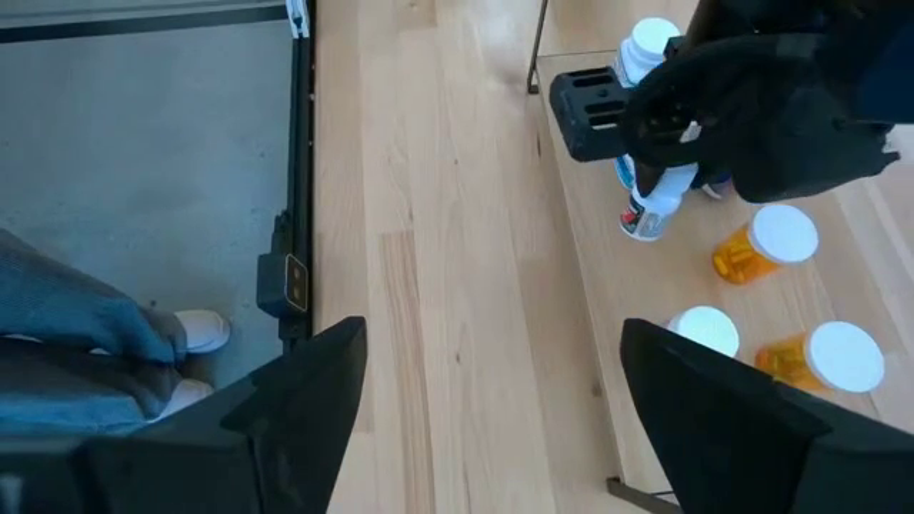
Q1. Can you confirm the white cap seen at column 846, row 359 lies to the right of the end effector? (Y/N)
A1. Y

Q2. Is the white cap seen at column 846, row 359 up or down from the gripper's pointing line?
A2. down

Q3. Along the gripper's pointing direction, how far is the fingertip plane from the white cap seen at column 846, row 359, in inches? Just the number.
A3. 6

